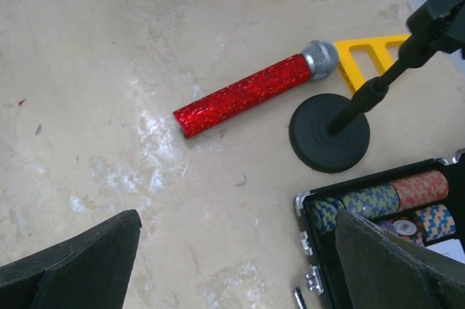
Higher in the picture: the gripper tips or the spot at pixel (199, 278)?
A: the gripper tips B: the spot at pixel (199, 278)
A

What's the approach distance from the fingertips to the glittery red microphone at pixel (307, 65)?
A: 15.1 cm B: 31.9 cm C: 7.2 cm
B

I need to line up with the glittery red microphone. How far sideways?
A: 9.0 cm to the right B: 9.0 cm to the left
A

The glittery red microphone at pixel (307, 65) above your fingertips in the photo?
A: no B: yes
B

